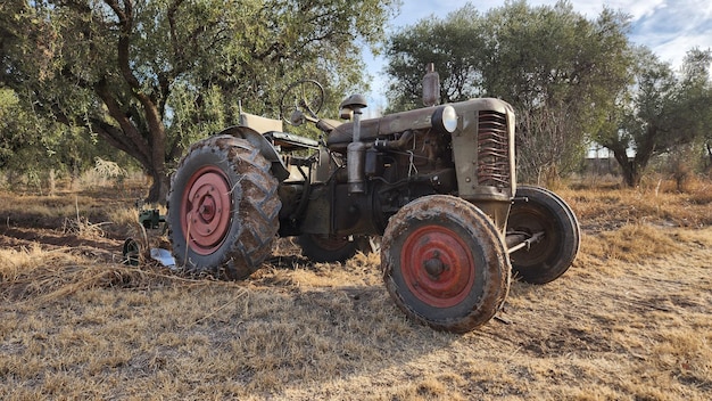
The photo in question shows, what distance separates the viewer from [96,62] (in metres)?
7.73

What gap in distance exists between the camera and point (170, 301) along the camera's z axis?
3.28 meters

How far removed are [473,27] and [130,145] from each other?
12.5 meters

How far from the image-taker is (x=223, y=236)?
3830 mm

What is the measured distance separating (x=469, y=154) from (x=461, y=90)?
1429 centimetres

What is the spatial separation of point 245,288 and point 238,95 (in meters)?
6.65

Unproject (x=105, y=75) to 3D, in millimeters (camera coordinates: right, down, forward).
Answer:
(-5027, -2497, 8711)

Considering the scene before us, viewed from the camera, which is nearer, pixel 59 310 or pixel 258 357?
pixel 258 357

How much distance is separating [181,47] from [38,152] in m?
5.34

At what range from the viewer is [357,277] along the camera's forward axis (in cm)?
434

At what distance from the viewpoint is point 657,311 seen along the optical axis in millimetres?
3219

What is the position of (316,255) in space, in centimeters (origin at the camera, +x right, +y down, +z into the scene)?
(-47, 65, 515)

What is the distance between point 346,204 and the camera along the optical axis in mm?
4051

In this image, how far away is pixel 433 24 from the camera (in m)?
17.0

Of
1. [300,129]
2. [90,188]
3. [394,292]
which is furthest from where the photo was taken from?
[90,188]

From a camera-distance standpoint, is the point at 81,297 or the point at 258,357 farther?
the point at 81,297

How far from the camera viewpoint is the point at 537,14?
15.7m

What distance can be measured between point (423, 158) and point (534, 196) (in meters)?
1.22

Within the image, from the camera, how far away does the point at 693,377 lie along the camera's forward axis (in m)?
2.12

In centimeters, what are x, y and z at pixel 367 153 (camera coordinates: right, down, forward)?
(10, -40, 368)

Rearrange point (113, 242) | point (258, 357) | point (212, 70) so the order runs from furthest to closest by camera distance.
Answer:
point (212, 70)
point (113, 242)
point (258, 357)

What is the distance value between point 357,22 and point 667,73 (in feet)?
55.0
